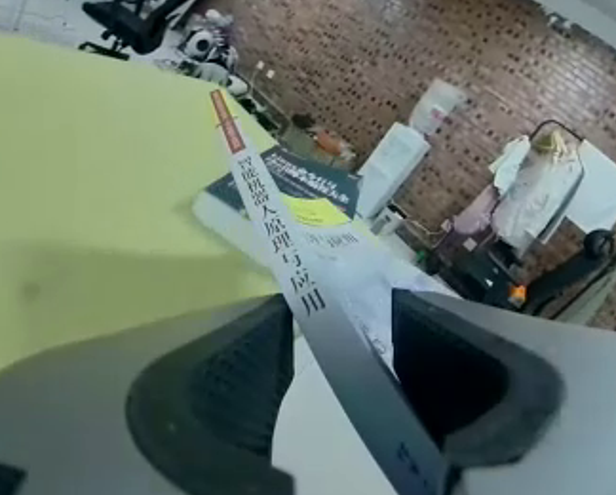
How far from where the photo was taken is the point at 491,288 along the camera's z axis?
4.838 ft

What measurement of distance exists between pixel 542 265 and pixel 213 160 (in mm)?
2502

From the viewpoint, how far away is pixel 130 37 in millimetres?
1404

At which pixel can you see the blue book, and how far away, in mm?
(295,183), 422 mm

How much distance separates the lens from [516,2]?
1515 millimetres

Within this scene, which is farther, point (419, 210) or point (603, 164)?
point (419, 210)

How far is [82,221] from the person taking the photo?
23.2 centimetres

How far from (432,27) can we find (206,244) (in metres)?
2.893

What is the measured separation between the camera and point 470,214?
185.0 centimetres

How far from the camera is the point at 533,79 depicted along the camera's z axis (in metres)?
1.668

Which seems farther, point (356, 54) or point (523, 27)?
point (356, 54)

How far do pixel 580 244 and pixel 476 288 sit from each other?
1.175 metres

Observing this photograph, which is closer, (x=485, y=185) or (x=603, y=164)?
(x=603, y=164)

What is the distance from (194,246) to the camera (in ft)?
0.972

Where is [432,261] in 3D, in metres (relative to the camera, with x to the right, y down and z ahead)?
(0.953, 0.144, 2.157)

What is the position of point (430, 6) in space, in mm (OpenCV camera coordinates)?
(1169, -2230, 1925)

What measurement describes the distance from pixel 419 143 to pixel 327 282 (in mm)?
2292

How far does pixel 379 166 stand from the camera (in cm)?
226.4
